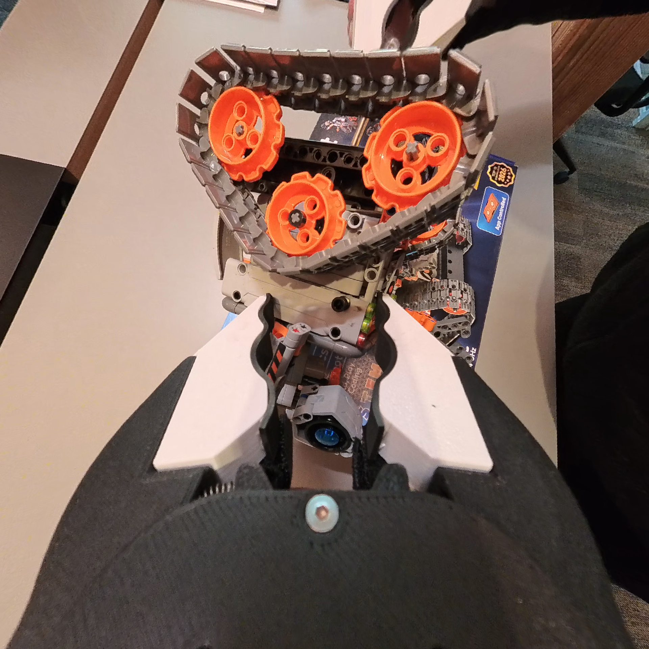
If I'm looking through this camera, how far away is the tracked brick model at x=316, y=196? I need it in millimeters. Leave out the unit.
111

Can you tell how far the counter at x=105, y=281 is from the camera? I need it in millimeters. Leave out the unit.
294

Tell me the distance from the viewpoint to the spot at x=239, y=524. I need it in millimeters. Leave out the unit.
48

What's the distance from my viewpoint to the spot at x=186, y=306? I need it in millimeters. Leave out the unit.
295

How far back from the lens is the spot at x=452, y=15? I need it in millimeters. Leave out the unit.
145

